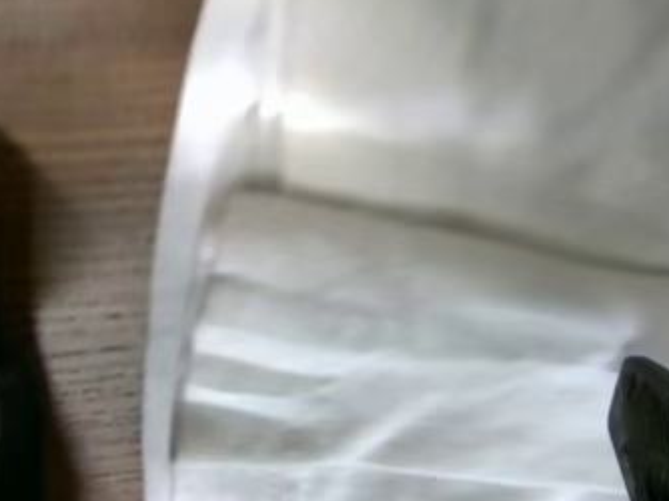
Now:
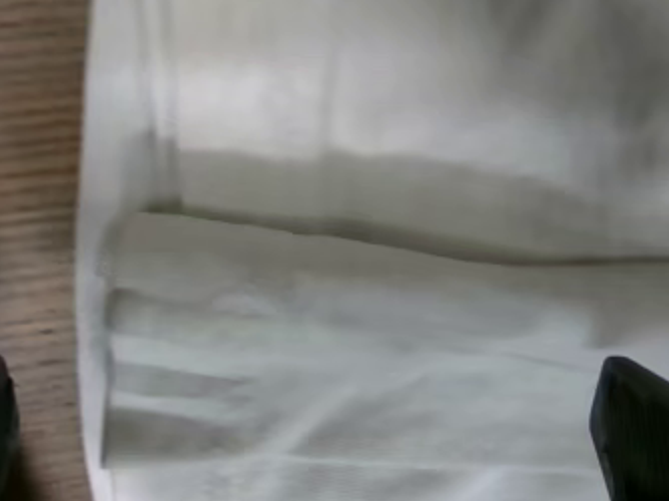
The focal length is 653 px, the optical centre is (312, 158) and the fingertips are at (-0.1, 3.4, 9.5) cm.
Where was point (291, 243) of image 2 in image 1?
[398, 234]
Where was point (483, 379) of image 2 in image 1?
[581, 393]
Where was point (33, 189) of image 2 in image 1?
[115, 160]
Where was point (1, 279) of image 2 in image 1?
[71, 256]
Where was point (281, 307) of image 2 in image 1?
[382, 303]
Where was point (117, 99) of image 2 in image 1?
[225, 67]
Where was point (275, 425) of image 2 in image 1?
[354, 430]
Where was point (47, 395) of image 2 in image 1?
[106, 384]
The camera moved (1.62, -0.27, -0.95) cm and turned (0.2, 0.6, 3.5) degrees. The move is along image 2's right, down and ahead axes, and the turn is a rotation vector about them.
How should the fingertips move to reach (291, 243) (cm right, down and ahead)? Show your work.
Same point in image 1: (398, 234)
Lens distortion: small
Without the rotation = (398, 234) rotated by (-0.2, -0.6, -3.5) degrees = (396, 231)
Shift in x = 396 - 291 = 105 px
Pixels from centre = 396 - 312 = 84 px
Depth = (focal length · move right - pixels from centre · move ahead) / shift = (653 · 1.62 - 84 · (-0.95)) / 105 = (1057.86 - (-79.8)) / 105 = 1137.66 / 105 = 10.8 cm
Right of the camera = (x - centre x) · depth / focal length = (291 - 312) · 10.8 / 653 = -0.3 cm
Down from the camera = (y - centre y) · depth / focal length = (243 - 158) · 10.8 / 653 = 1.4 cm
From the fingertips = (right, down, depth) - fingertips = (-0.3, 1.4, 10.8) - (-0.1, 3.4, 9.5) = (-0.2, -2.0, 1.3) cm
If I closed now, would that point be between the fingertips? no
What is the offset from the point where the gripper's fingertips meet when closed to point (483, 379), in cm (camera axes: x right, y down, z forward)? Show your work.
Same point in image 1: (581, 393)
Lens distortion: small
Without the rotation = (581, 393) rotated by (-0.2, -0.6, -3.5) degrees = (587, 378)
Shift in x = 587 - 483 = 104 px
Pixels from centre = 587 - 312 = 275 px
Depth = (focal length · move right - pixels from centre · move ahead) / shift = (653 · 1.62 - 275 · (-0.95)) / 104 = (1057.86 - (-261.25)) / 104 = 1319.11 / 104 = 12.7 cm
Right of the camera = (x - centre x) · depth / focal length = (483 - 312) · 12.7 / 653 = 3.3 cm
Down from the camera = (y - centre y) · depth / focal length = (379 - 158) · 12.7 / 653 = 4.3 cm
From the fingertips = (right, down, depth) - fingertips = (3.3, 4.3, 12.7) - (-0.1, 3.4, 9.5) = (3.4, 0.9, 3.2) cm
If I closed now, would that point be between the fingertips? no
